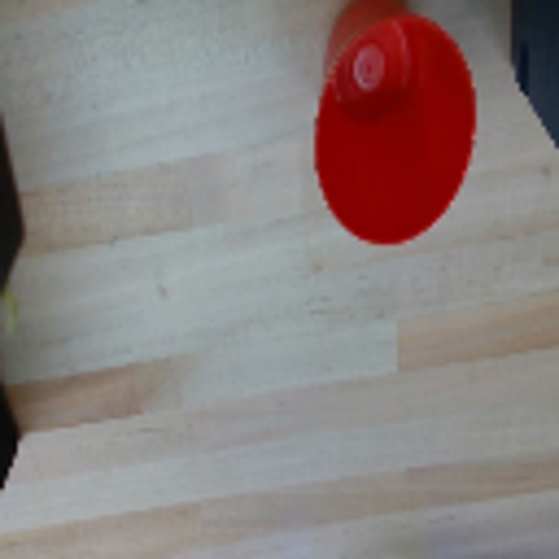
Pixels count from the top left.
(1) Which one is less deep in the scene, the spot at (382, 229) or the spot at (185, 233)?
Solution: the spot at (382, 229)
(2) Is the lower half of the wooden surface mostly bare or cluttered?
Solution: Mostly bare
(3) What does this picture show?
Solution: It shows a glossy red object with a rounded, oval face on a light wooden surface, with dark shapes at the edges of the view.
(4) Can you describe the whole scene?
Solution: A red object with a smooth oval face is near the top of the view, over a pale wooden surface made of joined strips. Dark parts poke in at the left edge and the upper right corner. Most of the wooden surface is bare.
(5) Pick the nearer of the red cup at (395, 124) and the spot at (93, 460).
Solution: the red cup at (395, 124)
